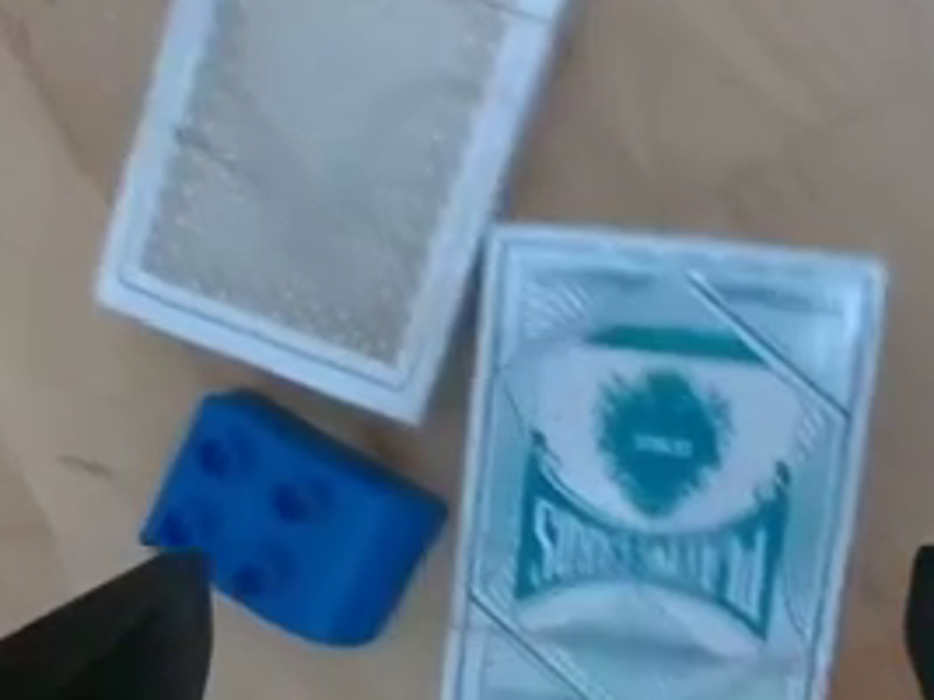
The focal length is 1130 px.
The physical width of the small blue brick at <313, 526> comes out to 1.9 inches.
